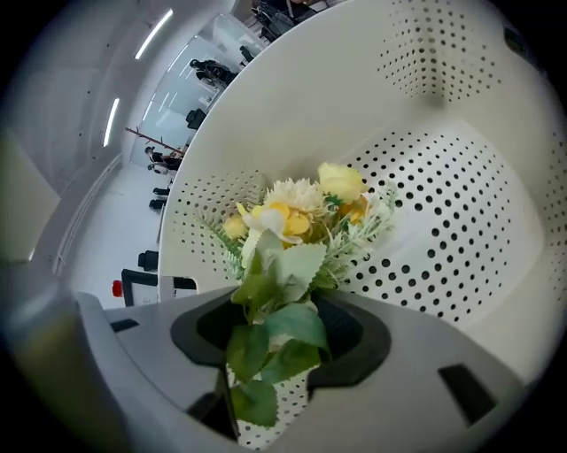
depth at the surface at 280,169 = 13.8 cm
closest to lens, the flowers at 296,207 or the surface at 221,179 = The flowers at 296,207
the surface at 266,251 z-depth = 9.7 cm
front-most of the surface at 163,183, the surface at 397,232 = The surface at 397,232
est. distance the flowers at 296,207 to the surface at 261,257 = 4.7 cm
range to the surface at 217,182 = 12.8 cm
point-to-point distance the surface at 221,179–the surface at 280,169 = 6.2 cm
the surface at 266,251 → the surface at 397,232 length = 12.5 cm
